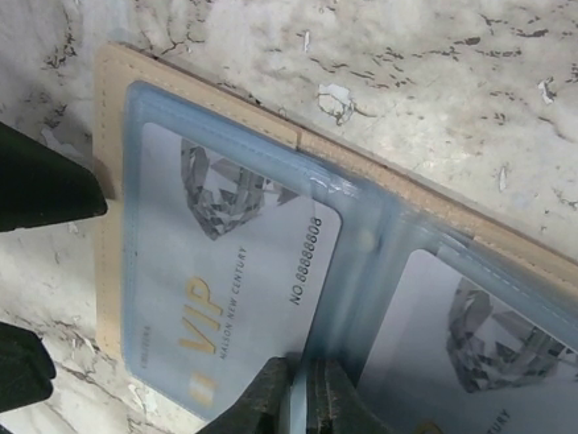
left or right from the jaws to the white credit card at 494,399 = right
side shift to align with the silvery-white VIP credit card at 228,242 (cm; positive means right) = -1.8
remaining TCP advance to the silvery-white VIP credit card at 228,242 (cm) = 2.1
estimated depth of the white credit card at 494,399 (cm) = 11.8
